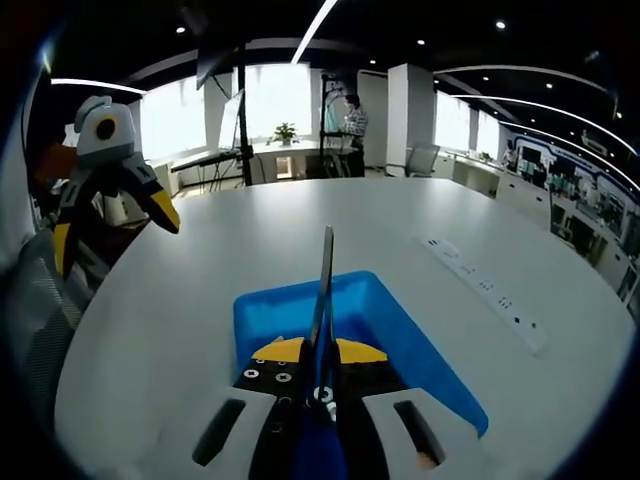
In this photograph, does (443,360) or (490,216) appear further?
(490,216)

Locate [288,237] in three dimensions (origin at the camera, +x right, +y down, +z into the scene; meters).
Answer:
(-0.055, -0.012, 0.352)

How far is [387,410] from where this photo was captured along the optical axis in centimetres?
4.7

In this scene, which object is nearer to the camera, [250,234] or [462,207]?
[250,234]

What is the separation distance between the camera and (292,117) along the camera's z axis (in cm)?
354.5

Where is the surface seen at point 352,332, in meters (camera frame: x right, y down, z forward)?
(0.029, 0.083, 0.185)

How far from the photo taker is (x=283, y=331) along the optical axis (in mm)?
178

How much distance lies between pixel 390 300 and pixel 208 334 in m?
0.175

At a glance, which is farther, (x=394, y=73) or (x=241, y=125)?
(x=394, y=73)

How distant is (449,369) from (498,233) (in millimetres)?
454

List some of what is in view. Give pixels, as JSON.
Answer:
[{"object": "long strip light", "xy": [316, 25]}]

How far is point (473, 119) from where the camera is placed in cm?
372.2

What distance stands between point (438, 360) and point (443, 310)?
4.61 inches

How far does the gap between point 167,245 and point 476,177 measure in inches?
132.84

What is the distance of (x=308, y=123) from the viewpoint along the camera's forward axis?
367.1cm

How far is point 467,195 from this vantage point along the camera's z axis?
0.640 meters

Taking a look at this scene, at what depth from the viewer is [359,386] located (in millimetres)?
64

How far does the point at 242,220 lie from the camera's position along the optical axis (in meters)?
0.416
